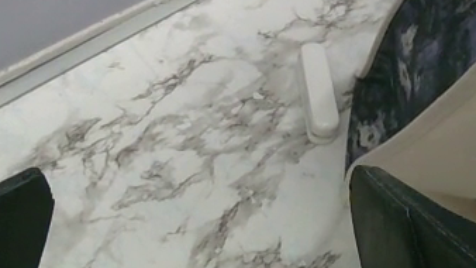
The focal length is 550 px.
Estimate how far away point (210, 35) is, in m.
0.639
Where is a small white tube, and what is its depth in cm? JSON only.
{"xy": [316, 85], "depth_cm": 56.7}
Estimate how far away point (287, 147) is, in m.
0.574
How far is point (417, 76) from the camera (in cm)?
43.8
